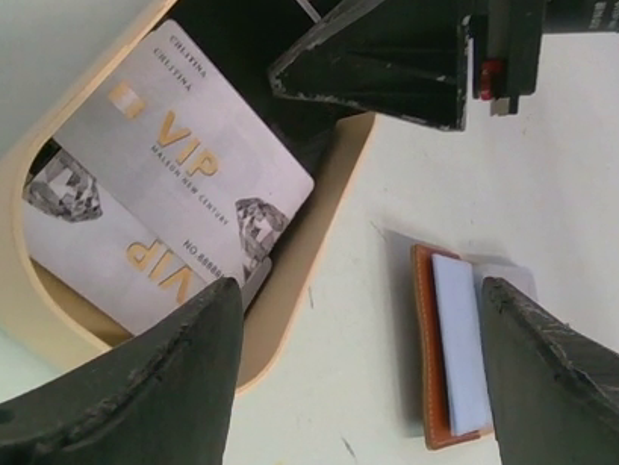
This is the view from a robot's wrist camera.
distance from camera to the point at column 209, row 108 - 241 mm.
the point at column 3, row 235 camera depth - 174 mm.
the point at column 547, row 70 z distance from camera - 600 mm.
